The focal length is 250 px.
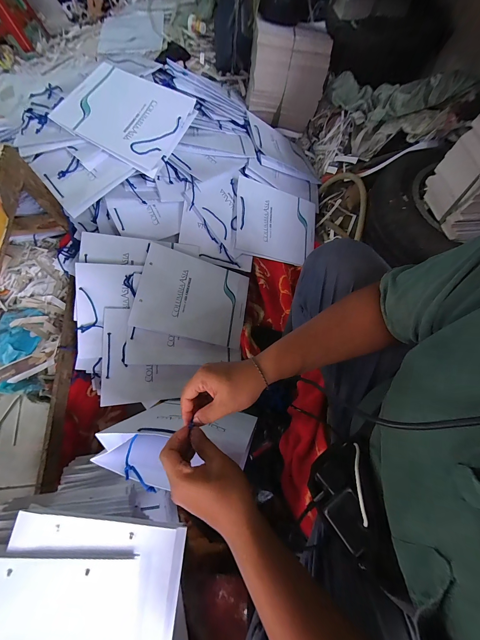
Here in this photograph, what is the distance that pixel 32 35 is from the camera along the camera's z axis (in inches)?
53.66

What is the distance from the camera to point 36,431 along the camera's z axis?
0.779 m

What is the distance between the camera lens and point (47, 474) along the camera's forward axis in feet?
1.996

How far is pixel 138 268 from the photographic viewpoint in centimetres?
73.1

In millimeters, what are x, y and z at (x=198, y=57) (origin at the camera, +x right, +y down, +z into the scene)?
(-197, -1251, 1170)

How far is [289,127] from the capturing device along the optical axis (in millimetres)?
1122

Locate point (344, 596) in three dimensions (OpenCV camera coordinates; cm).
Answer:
(14.0, 36.8, 32.7)

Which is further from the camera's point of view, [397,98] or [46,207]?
[397,98]

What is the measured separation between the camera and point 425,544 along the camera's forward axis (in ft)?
0.755

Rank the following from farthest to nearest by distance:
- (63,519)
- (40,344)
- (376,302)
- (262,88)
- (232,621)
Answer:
(262,88), (40,344), (232,621), (63,519), (376,302)

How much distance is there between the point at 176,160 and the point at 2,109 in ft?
4.002

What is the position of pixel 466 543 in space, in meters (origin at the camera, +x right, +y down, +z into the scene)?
(0.183, 0.181, 0.198)

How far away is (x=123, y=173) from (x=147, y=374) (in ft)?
1.920

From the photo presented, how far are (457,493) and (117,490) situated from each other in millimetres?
567

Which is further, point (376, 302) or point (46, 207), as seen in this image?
point (46, 207)

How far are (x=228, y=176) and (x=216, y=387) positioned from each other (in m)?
0.768

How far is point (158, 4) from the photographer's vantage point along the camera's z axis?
131.9cm

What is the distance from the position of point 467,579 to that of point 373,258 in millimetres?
404

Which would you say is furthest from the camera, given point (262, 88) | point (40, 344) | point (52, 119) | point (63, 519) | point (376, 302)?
point (262, 88)

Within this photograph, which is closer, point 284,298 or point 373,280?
point 373,280

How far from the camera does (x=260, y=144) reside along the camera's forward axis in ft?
2.907

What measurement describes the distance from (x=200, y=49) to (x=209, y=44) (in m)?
0.050

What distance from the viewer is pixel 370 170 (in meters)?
0.909
